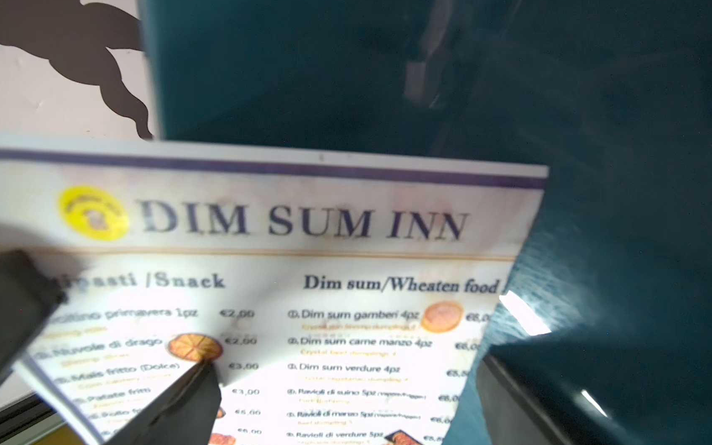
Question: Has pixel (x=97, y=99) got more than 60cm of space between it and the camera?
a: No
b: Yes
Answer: a

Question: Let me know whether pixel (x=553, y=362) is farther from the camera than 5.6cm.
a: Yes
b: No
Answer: a

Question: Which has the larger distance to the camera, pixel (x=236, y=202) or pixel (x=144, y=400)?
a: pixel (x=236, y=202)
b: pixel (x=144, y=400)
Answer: b

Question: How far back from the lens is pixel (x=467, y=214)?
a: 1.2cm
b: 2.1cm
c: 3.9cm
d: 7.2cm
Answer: d

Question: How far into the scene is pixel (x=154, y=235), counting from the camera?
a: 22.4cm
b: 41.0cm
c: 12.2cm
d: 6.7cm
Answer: d

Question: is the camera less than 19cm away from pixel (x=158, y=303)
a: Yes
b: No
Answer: a

